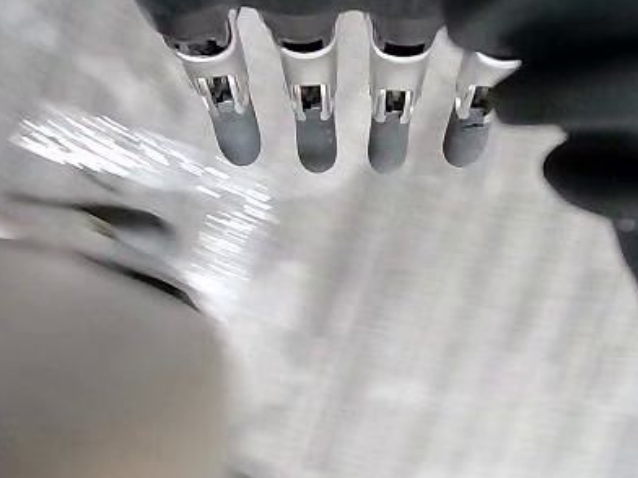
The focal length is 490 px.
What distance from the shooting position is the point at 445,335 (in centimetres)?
64.3

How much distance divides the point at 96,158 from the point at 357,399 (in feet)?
1.372

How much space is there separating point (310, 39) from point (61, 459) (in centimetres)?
14.5

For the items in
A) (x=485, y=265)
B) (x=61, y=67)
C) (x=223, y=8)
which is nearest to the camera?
(x=223, y=8)

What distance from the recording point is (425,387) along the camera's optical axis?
0.652 metres

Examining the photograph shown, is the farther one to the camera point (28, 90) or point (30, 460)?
point (28, 90)

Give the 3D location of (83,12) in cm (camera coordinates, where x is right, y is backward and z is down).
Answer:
(-23.3, -50.9, -22.6)

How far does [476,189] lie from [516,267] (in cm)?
12.7

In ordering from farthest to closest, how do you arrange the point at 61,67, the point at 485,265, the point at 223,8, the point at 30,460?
1. the point at 485,265
2. the point at 61,67
3. the point at 30,460
4. the point at 223,8

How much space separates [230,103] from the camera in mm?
140

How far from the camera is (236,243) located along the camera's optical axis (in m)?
0.561

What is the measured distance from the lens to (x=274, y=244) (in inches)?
22.46

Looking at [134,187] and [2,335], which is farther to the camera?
[134,187]

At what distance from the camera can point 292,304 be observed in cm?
58.8

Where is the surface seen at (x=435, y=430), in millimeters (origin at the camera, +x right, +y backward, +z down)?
(162, -669, 266)

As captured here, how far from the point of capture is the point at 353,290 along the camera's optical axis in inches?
23.68

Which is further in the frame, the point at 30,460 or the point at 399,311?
the point at 399,311

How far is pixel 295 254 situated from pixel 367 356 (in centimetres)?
16.6

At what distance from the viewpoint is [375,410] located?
64.1 cm

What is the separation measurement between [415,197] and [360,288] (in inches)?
5.17

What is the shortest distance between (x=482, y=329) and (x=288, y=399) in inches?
10.78

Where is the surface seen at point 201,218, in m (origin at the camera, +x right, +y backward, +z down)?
(-0.129, -0.549, -0.021)

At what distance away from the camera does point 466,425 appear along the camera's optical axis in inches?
26.71
